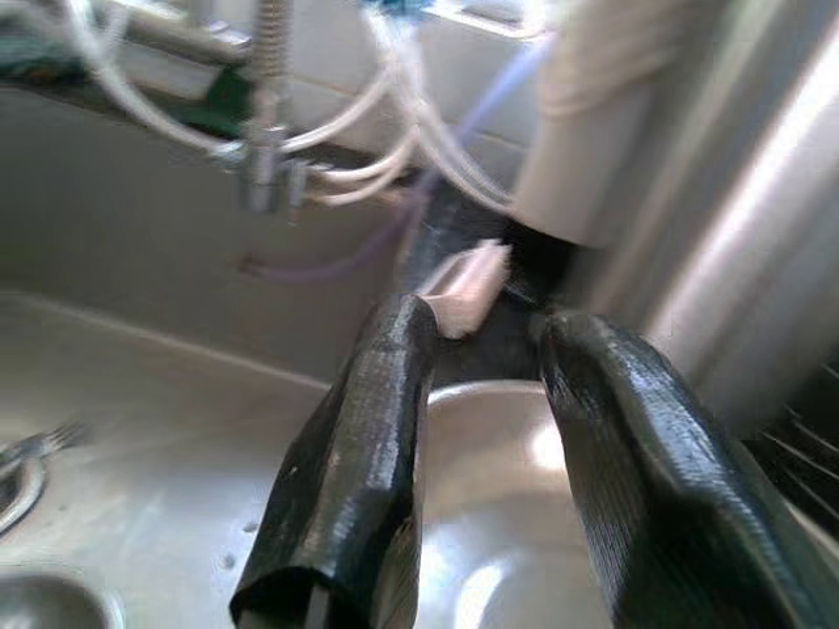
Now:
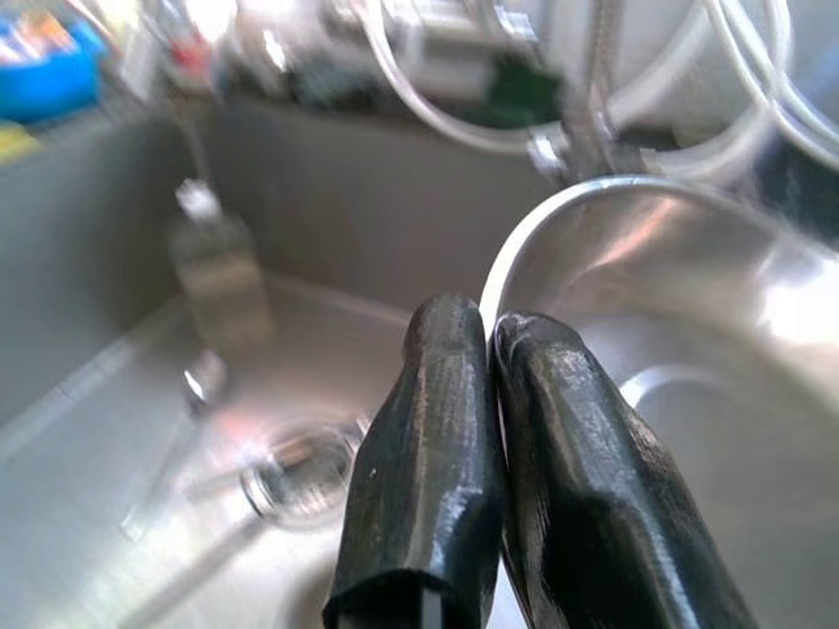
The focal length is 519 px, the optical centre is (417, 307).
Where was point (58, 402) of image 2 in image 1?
out of view
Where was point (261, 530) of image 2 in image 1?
out of view
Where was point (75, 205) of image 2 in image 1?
out of view
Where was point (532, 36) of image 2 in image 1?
[239, 42]
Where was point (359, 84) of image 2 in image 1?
[57, 60]
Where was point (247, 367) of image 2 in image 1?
out of view
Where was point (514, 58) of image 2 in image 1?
[227, 65]
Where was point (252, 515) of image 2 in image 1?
out of view
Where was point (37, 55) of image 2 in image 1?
out of view
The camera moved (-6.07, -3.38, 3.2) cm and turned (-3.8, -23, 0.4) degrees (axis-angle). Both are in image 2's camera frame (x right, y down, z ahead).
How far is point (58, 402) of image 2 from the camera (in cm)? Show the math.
Match in image 1: out of view, so can't triangulate
Depth by eye ≈ 49.7 cm
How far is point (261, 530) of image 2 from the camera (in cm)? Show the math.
Match in image 1: out of view, so can't triangulate
Depth by eye ≈ 40.9 cm
